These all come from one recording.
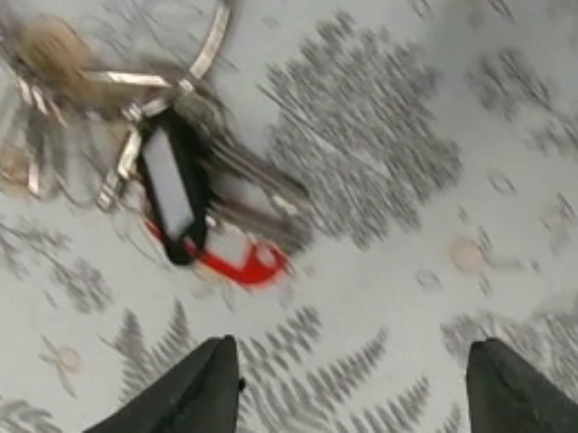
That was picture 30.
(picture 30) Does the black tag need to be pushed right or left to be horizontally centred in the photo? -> right
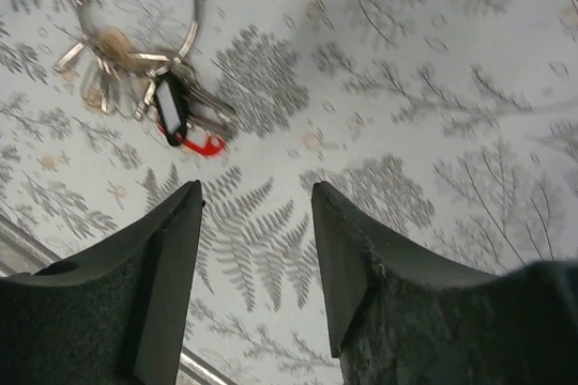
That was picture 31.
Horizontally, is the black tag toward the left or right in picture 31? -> left
